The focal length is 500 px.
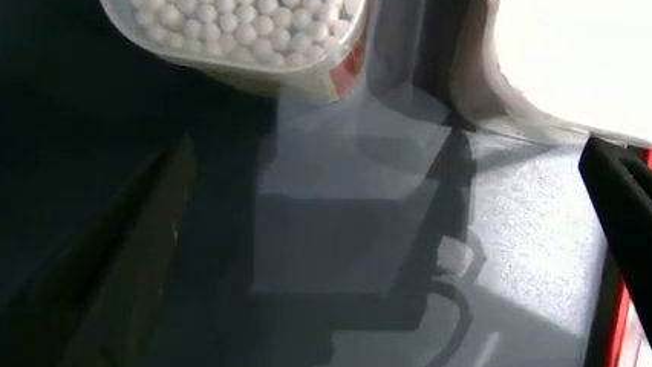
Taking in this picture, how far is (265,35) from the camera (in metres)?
0.110

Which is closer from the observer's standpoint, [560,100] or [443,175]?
[560,100]

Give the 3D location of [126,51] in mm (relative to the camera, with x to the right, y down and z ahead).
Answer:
(-77, -51, 197)

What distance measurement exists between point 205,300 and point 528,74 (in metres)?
0.141

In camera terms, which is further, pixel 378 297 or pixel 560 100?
pixel 378 297

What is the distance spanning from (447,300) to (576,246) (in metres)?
0.056

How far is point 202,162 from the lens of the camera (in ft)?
0.621

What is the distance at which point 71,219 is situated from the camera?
20.0cm

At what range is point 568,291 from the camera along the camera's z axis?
195 millimetres

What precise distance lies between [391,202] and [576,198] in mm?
74

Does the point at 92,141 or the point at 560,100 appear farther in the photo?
the point at 92,141

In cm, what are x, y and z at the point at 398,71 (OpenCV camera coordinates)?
(2.7, -4.2, 18.6)

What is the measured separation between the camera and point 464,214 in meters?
0.191

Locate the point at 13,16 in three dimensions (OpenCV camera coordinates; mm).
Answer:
(-121, -65, 197)

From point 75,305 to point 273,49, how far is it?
63 millimetres

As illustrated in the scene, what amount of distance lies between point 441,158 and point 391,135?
22 mm

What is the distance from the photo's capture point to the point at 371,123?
0.186 metres

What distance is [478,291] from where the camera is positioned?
192mm

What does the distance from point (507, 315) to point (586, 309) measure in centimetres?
3.4

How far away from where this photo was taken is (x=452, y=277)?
19.1 cm

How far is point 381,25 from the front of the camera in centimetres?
18.4
